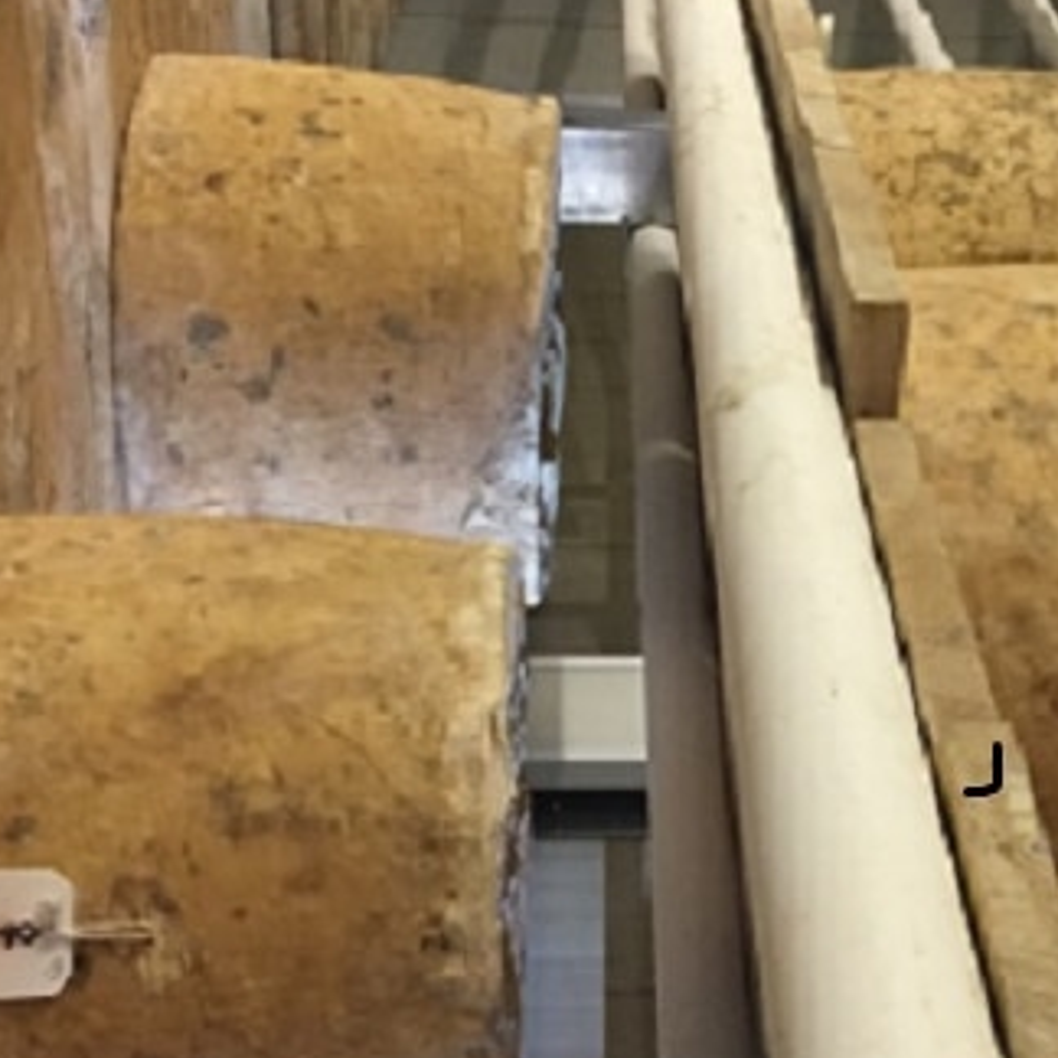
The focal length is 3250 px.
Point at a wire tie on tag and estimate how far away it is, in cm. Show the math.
Position in the image: (96, 929)
Edge pixels: (37, 922), (155, 935)
Size in the image = √((155 - 37)² + (935 - 922)²) = 119 px
Actual size ≈ 3.8 cm
Depth = focal length · actual size / size in the image = 3250 · 3.8 / 119 = 103.8 cm
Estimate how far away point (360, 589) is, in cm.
110.1
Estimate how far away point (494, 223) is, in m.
1.441
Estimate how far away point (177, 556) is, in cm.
110.9
